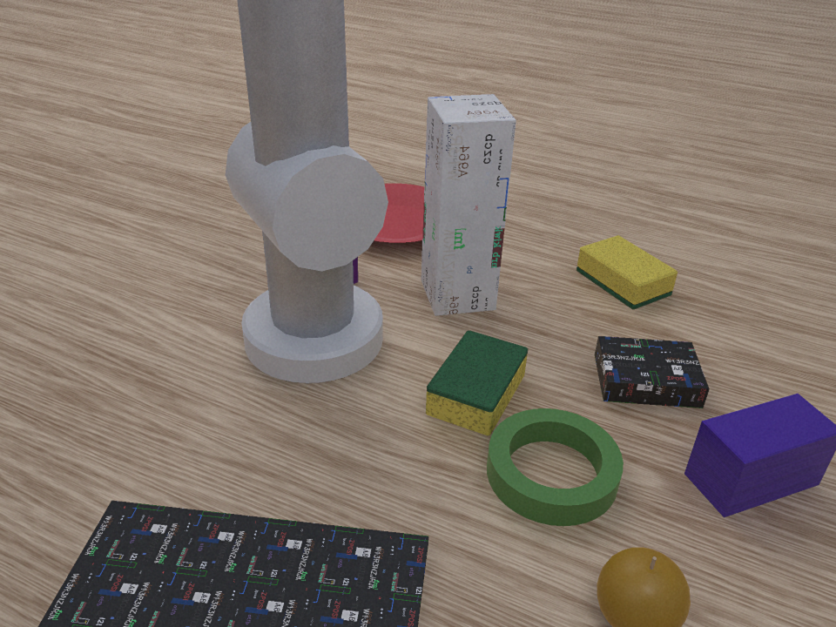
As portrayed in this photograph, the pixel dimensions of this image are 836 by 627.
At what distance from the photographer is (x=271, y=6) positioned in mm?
543

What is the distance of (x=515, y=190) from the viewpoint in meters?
1.077

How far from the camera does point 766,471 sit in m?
0.578

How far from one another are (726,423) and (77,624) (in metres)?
0.495

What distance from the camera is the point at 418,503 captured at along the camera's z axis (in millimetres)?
598

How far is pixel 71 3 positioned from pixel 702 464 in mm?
1934

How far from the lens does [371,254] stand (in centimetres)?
91.6

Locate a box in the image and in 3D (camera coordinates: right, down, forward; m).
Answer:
(465,201), at (0.047, -0.111, 0.739)

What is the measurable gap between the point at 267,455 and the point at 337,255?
0.182 meters

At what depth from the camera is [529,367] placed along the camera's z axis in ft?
2.445

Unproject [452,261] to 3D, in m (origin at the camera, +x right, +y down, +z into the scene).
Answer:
(0.036, -0.054, 0.776)

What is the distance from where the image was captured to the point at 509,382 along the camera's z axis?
67.3 cm

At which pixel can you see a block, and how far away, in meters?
(761,454), 0.567 meters

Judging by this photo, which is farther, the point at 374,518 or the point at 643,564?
the point at 374,518

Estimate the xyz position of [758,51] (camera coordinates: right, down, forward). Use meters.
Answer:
(0.777, -0.598, 1.709)

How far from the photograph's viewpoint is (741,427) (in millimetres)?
591

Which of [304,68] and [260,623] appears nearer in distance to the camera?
[260,623]

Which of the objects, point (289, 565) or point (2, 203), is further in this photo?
point (2, 203)

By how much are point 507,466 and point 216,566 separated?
23.3 centimetres
